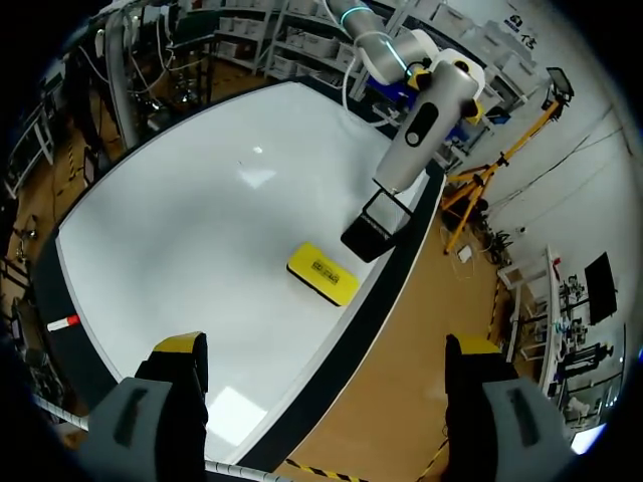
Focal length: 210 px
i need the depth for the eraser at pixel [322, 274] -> 0.317 m
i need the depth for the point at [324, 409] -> 0.256 m
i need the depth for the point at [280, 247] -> 0.337 m
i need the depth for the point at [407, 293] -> 1.336 m
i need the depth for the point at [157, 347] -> 0.072 m
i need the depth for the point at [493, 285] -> 1.726 m
